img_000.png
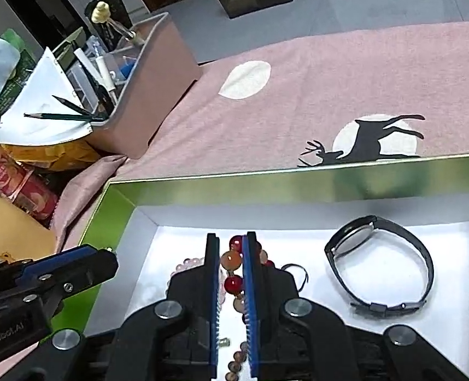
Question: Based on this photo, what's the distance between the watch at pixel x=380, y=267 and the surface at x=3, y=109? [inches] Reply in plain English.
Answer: A string stretched from the watch at pixel x=380, y=267 to the surface at x=3, y=109 would measure 23.4 inches.

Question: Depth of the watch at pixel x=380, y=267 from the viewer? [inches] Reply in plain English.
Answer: The watch at pixel x=380, y=267 has a depth from the camera of 8.0 inches.

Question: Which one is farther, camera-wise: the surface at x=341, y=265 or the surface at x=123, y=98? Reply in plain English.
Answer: Between the surface at x=341, y=265 and the surface at x=123, y=98, the one lying at greater depth is the surface at x=123, y=98.

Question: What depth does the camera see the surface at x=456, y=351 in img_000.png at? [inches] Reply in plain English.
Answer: Along the camera's viewing axis, the surface at x=456, y=351 in img_000.png is 5.9 inches out.

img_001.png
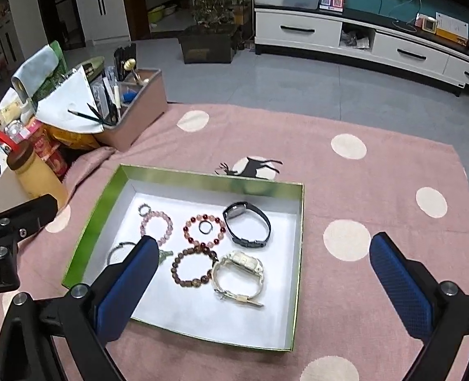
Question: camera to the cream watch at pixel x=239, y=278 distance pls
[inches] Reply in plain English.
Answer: The image puts the cream watch at pixel x=239, y=278 at a depth of 12.6 inches.

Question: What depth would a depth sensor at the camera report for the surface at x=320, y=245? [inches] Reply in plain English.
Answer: Relative to the camera, the surface at x=320, y=245 sits at a depth of 13.3 inches.

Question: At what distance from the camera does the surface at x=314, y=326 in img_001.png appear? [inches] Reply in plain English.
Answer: The surface at x=314, y=326 in img_001.png lies at roughly 10.7 inches from the camera.

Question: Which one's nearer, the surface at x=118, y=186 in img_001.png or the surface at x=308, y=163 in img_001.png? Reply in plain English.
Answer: Comparing how far the surface at x=118, y=186 in img_001.png and the surface at x=308, y=163 in img_001.png are from the camera, the nearer is the surface at x=118, y=186 in img_001.png.

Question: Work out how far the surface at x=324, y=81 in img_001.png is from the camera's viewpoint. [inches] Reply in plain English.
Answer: The range from the camera to the surface at x=324, y=81 in img_001.png is 56.3 inches.

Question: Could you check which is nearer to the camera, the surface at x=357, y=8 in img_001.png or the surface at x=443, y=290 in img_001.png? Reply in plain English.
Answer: Of the surface at x=357, y=8 in img_001.png and the surface at x=443, y=290 in img_001.png, the one in front from the camera's view is the surface at x=443, y=290 in img_001.png.

